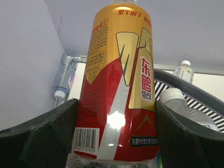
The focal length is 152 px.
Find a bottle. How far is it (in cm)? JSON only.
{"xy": [121, 80], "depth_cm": 11.4}
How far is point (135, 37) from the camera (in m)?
0.13
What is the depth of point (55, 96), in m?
0.48
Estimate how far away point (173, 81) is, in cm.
19.9
